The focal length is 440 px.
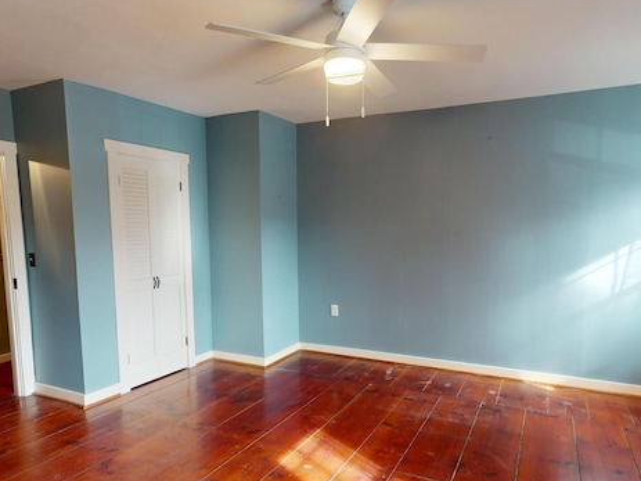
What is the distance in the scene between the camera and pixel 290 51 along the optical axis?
8.93 ft

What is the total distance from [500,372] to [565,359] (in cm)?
54

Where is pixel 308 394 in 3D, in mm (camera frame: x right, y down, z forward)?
(-102, 1284, 3546)

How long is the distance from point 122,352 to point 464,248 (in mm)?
3103

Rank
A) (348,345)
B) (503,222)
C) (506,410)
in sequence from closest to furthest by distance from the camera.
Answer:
(506,410), (503,222), (348,345)

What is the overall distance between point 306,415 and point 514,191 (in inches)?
100

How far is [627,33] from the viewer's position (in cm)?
249

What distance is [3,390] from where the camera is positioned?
12.0 feet

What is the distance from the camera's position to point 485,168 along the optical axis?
3892 mm

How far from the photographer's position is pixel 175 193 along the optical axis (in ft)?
13.5

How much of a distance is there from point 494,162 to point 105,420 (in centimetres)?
373

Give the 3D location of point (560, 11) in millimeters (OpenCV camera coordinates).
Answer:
(1196, -1130, 2241)

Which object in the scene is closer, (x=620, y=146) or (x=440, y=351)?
(x=620, y=146)

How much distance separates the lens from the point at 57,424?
118 inches

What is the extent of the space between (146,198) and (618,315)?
13.2 feet

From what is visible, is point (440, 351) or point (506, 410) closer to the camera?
point (506, 410)

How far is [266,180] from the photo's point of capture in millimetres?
4269

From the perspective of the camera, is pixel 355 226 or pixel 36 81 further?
pixel 355 226

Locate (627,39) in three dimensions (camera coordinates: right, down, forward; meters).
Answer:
(1.77, -1.15, 2.57)

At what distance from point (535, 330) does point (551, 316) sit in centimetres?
18

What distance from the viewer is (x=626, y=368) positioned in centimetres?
341

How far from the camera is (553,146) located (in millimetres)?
3645

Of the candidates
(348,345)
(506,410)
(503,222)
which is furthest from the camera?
(348,345)
